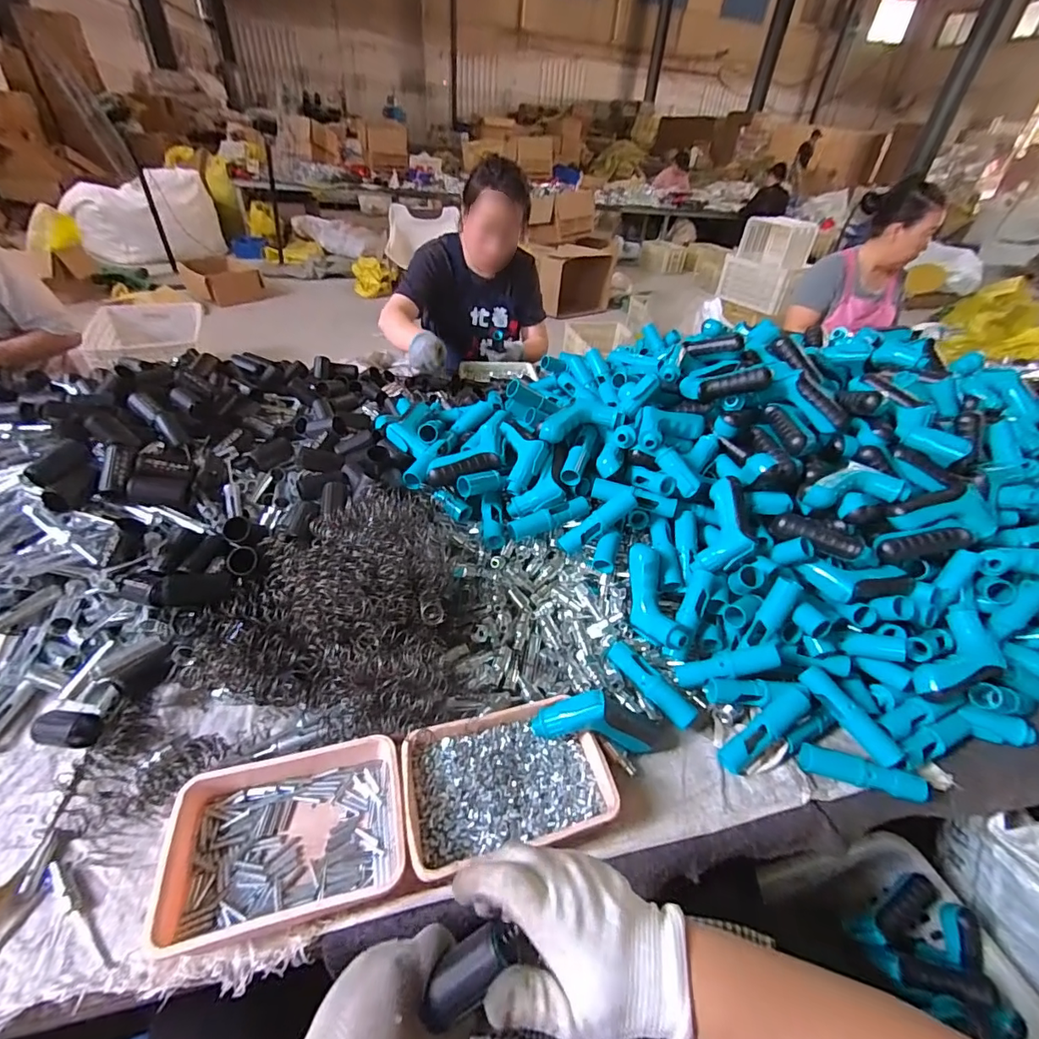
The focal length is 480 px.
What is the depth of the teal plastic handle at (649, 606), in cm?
62.7
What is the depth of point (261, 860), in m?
0.43
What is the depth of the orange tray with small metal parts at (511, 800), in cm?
49.5
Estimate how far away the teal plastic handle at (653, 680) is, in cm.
58.4
